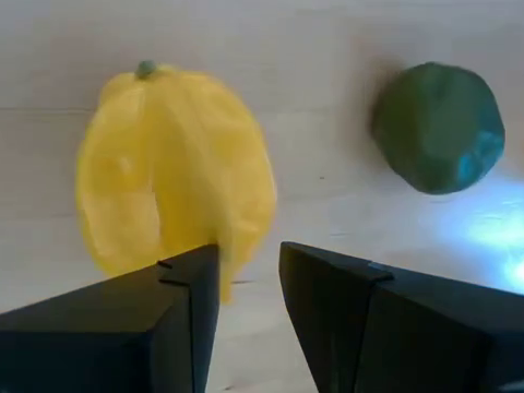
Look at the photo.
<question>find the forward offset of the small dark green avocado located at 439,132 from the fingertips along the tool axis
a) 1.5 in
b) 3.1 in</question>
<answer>b</answer>
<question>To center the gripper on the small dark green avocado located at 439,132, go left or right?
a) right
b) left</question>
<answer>a</answer>
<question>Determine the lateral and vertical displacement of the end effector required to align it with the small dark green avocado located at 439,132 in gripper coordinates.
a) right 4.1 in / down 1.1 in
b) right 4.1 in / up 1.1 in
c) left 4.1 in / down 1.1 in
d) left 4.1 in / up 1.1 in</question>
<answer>b</answer>
